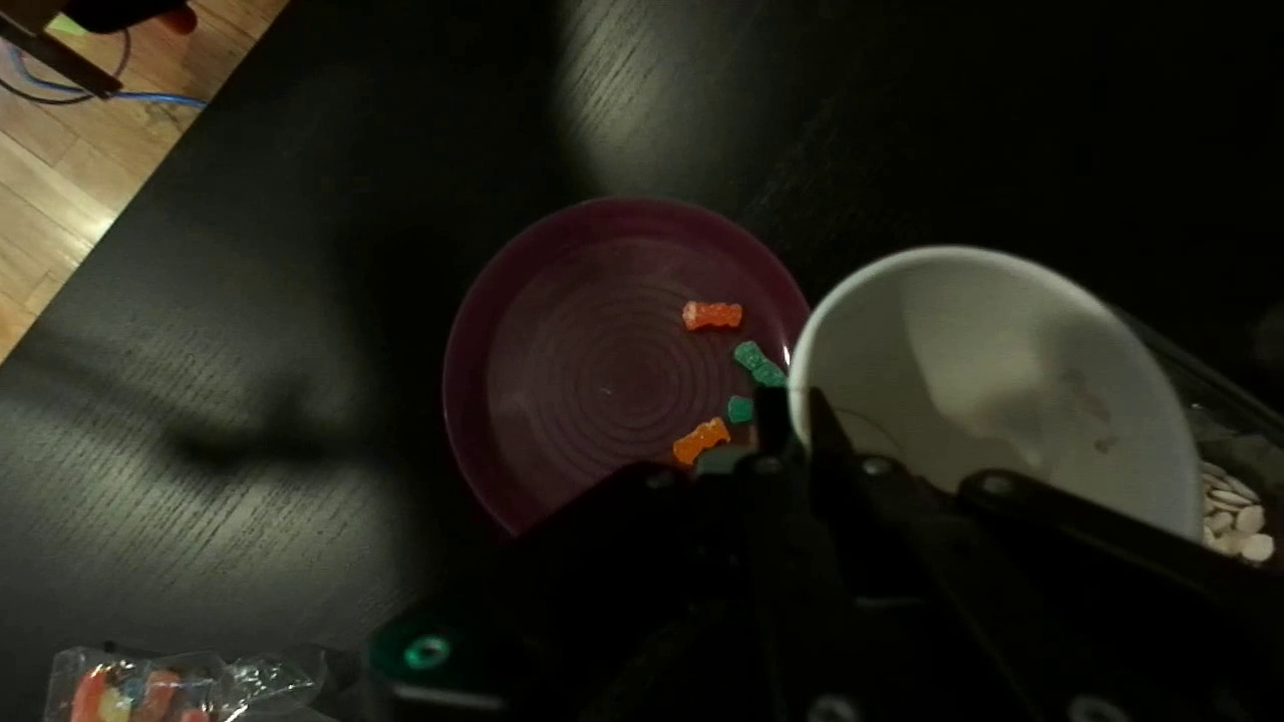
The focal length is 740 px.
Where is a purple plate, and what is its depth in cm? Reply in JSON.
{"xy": [582, 379], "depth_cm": 37.3}
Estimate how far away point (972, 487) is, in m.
0.126
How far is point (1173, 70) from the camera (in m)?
0.397
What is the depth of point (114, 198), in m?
1.128
